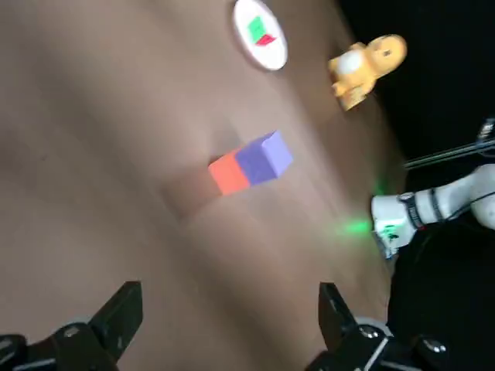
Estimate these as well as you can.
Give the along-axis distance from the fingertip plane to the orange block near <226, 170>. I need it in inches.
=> 14.3 inches in the pointing direction.
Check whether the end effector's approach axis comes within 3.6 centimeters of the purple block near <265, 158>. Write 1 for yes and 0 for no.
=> 0
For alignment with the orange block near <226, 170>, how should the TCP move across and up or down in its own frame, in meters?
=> The gripper should go 0.036 meters left and 0.038 meters up.
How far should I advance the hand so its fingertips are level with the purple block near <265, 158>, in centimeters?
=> I'd say 31.2 centimeters.
